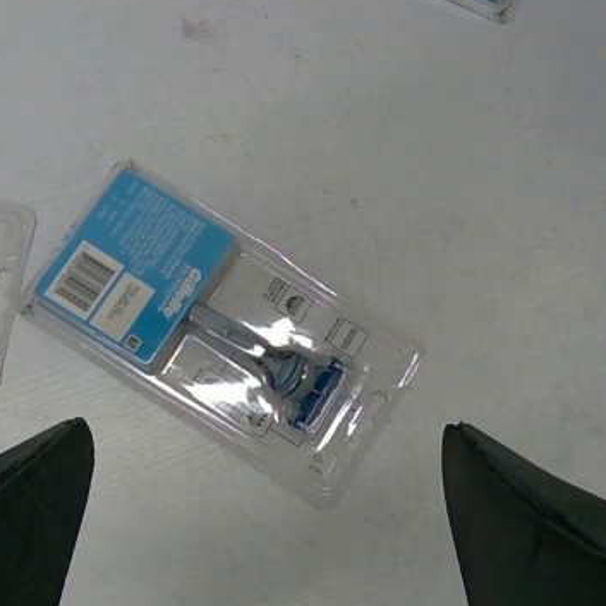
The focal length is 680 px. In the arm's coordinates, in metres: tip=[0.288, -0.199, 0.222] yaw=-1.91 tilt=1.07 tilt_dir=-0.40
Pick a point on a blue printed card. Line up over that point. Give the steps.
Blue printed card: pixel (145, 253)
Going straight down, the gripper lands at: (247, 460)
Offset right in the picture: about -0.054 m
Offset up in the picture: about 0.102 m
Picture right, in the arm's axes = (cos(yaw), sin(yaw)) = (cos(-1.91), sin(-1.91)) = (-0.333, -0.943)
Picture up, in the arm's axes = (-sin(yaw), cos(yaw)) = (0.943, -0.333)
Move = offset right * picture right + offset up * picture up = -0.054 * (-0.333, -0.943) + 0.102 * (0.943, -0.333) = (0.114, 0.017) m
New position = tip + move = (0.288, -0.199) + (0.114, 0.017) = (0.402, -0.182) m
Length of the move = sqrt(0.114^2 + 0.017^2) = 0.115 m
Lined up before moving (within 0.02 m)? 0.115 >= 0.02, so no
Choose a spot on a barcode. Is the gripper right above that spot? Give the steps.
Barcode: pixel (79, 287)
Going straight down, the gripper lands at: (247, 460)
Offset right in the picture: about -0.084 m
Offset up in the picture: about 0.083 m
Picture right, in the arm's axes = (cos(yaw), sin(yaw)) = (cos(-1.91), sin(-1.91)) = (-0.333, -0.943)
Picture up, in the arm's axes = (-sin(yaw), cos(yaw)) = (0.943, -0.333)
Move = offset right * picture right + offset up * picture up = -0.084 * (-0.333, -0.943) + 0.083 * (0.943, -0.333) = (0.106, 0.052) m
New position = tip + move = (0.288, -0.199) + (0.106, 0.052) = (0.394, -0.147) m
Length of the move = sqrt(0.106^2 + 0.052^2) = 0.118 m
Lined up (within 0.02 m)? 0.118 >= 0.02, so no
